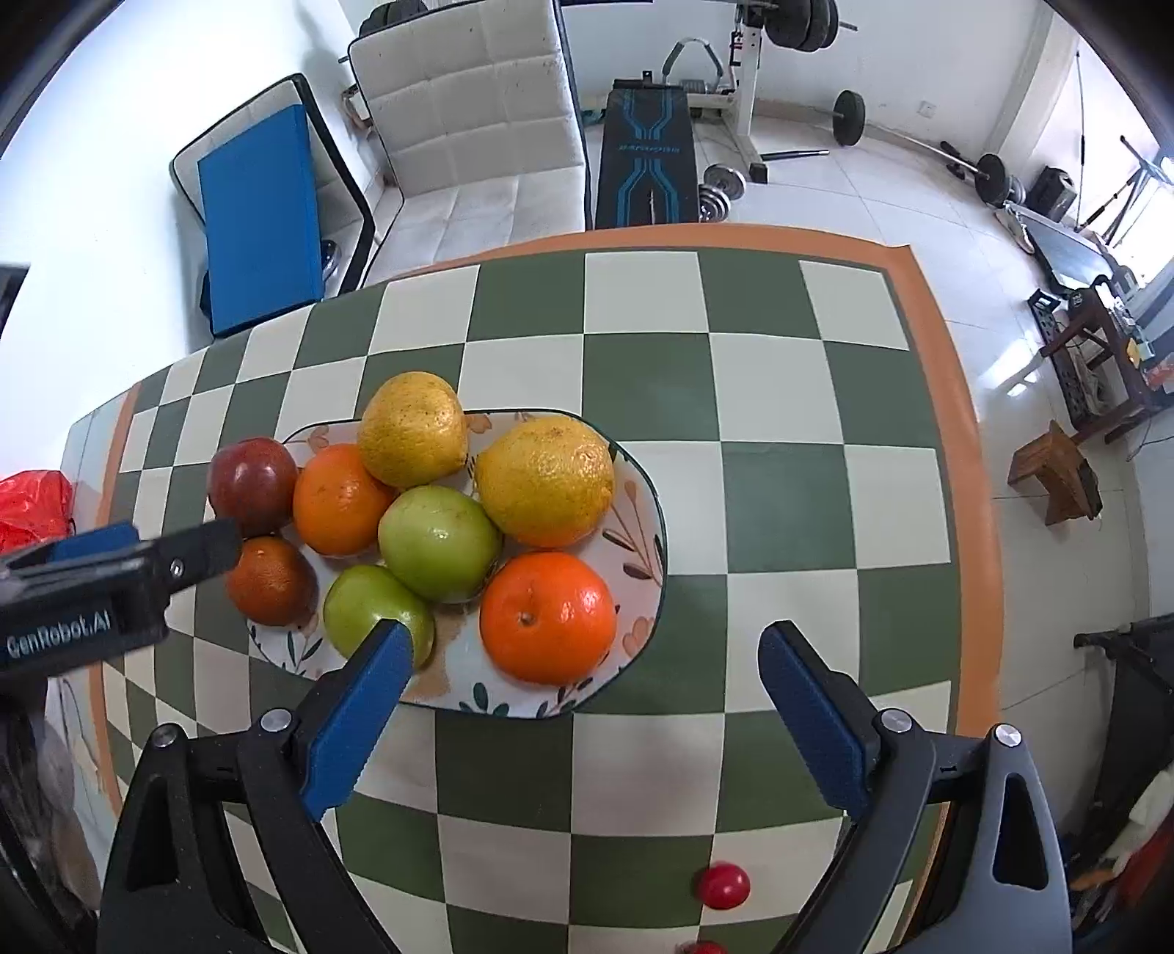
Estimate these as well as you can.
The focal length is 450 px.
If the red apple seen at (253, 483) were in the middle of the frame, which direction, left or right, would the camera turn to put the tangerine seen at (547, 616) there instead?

right

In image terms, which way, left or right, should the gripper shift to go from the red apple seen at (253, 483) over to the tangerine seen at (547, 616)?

right

